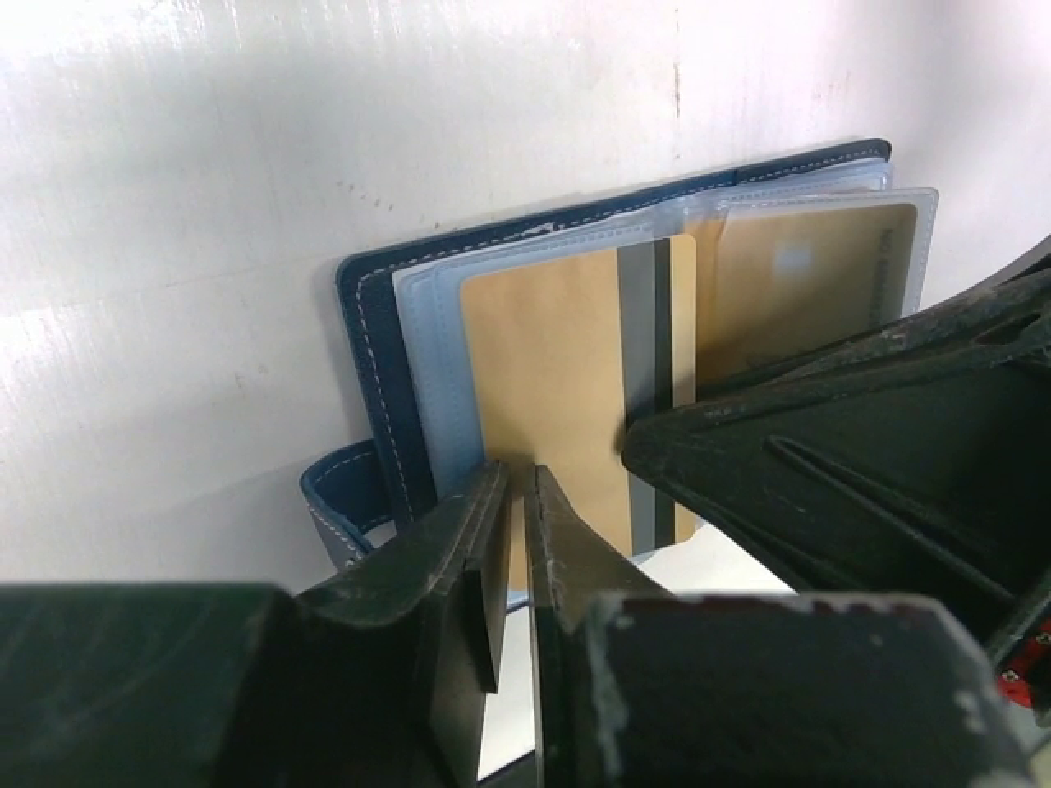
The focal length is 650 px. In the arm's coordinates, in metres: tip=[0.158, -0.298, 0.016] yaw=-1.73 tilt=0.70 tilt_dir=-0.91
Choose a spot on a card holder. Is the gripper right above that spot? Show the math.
Card holder: pixel (373, 483)
Where the gripper would land: (498, 457)
Gap right in the image ≈ -0.032 m
Gap up in the image ≈ 0.003 m
Image right, in the arm's axes = (cos(yaw), sin(yaw)) = (cos(-1.73), sin(-1.73)) = (-0.159, -0.987)
Image up, in the arm's axes = (-sin(yaw), cos(yaw)) = (0.987, -0.159)
Move = gap right × image right + gap up × image up = -0.032 × (-0.159, -0.987) + 0.003 × (0.987, -0.159) = (0.008, 0.031) m
New position = tip + move = (0.158, -0.298) + (0.008, 0.031) = (0.166, -0.267) m
Length of the move = √(0.008² + 0.031²) = 0.032 m
Lined up (within 0.02 m)? 0.032 ≥ 0.02, so no
